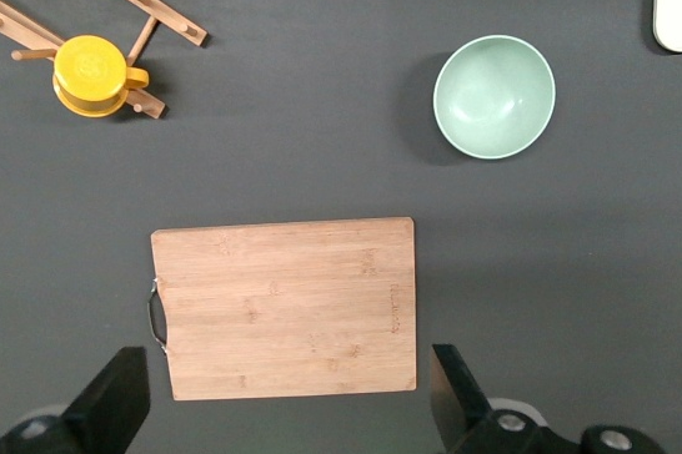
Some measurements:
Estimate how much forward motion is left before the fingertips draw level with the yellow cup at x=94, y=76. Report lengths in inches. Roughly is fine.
I'd say 13 inches.
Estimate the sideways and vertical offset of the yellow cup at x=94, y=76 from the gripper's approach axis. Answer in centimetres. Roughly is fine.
Shift 22 centimetres left and 15 centimetres up.
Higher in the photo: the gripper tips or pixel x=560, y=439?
The gripper tips are higher in the photo.
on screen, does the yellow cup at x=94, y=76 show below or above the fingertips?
The yellow cup at x=94, y=76 appears above the fingertips in the photo.
